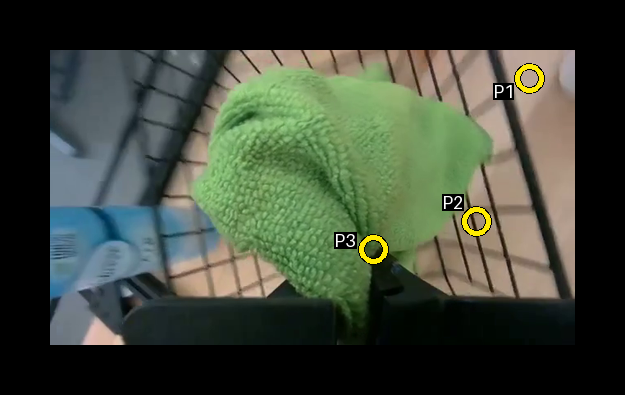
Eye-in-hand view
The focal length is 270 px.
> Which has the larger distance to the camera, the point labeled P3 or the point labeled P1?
The point labeled P1.
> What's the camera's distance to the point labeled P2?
9 inches.
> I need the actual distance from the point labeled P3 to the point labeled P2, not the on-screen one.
8 inches.
